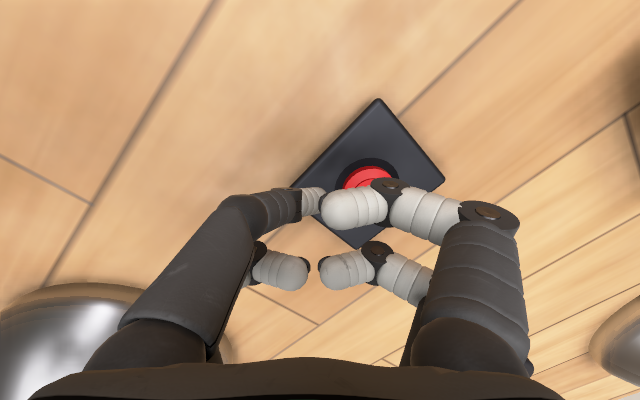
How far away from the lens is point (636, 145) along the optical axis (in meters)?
0.192

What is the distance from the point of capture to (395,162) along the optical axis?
0.560ft

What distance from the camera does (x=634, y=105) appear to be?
17.6 centimetres

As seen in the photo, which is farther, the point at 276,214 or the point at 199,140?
the point at 199,140

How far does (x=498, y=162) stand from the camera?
0.629 feet

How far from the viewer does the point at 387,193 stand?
0.087m

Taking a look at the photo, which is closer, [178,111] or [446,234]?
[446,234]

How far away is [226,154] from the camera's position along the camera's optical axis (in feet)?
0.570

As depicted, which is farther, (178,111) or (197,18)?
(178,111)

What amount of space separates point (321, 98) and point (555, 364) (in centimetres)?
56.6

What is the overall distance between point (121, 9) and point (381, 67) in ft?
0.520

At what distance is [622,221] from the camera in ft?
0.763

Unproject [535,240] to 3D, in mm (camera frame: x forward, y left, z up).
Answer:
(238, -227, -43)

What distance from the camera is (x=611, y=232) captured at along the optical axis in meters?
0.239

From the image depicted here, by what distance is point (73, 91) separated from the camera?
148 mm

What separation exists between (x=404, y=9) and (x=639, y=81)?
18.9 centimetres

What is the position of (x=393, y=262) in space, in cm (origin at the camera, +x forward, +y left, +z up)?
(10.5, -3.4, -2.9)

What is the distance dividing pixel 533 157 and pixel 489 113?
63 millimetres

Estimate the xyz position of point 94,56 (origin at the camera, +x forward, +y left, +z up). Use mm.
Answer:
(140, 139, 89)

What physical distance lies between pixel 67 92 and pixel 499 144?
1.032 feet

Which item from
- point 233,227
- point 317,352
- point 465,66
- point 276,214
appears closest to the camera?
point 233,227

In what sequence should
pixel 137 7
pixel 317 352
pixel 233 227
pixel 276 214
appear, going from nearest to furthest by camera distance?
1. pixel 233 227
2. pixel 276 214
3. pixel 137 7
4. pixel 317 352

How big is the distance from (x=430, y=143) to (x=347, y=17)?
0.106 m
